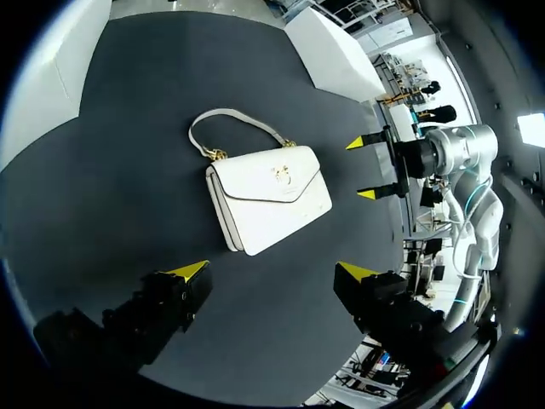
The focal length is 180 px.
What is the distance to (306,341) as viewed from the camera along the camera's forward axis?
13.93 inches

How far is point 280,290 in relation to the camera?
324 millimetres

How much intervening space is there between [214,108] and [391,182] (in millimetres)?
878

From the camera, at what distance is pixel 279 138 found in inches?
13.87

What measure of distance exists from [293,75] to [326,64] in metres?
0.120

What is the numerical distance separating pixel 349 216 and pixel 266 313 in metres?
0.343

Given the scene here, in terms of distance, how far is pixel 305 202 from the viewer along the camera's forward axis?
30.1cm

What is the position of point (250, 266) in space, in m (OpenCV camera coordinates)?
(-0.037, 0.108, 0.294)

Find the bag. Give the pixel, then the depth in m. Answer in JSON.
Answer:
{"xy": [268, 196], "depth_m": 0.257}

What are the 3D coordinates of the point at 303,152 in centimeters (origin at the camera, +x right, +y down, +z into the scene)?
(5.8, -9.5, 32.2)

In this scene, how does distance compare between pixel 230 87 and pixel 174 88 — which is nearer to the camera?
pixel 174 88

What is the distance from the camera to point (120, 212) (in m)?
0.183

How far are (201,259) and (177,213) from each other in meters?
0.077

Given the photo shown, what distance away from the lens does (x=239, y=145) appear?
0.304 metres

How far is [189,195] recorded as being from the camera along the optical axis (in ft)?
0.811

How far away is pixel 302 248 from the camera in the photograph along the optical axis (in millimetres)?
368

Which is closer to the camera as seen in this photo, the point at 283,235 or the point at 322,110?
the point at 283,235
